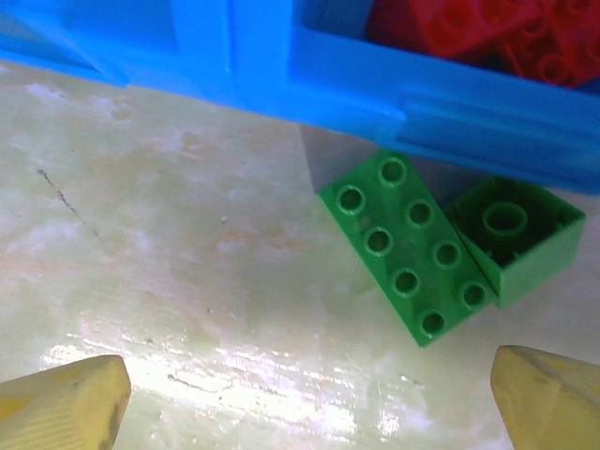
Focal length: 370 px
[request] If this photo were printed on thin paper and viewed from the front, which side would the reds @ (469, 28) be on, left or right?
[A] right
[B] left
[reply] [A]
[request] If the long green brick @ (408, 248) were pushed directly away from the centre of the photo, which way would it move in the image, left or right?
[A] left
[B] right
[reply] [B]
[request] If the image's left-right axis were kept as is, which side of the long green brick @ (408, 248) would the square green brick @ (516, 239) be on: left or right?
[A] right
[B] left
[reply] [A]
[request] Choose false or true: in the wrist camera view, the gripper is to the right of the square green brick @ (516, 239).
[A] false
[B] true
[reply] [A]
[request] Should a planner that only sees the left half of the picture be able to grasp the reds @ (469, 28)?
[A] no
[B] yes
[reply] [A]
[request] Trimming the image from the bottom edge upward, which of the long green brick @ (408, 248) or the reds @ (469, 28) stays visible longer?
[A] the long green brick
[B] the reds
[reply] [B]
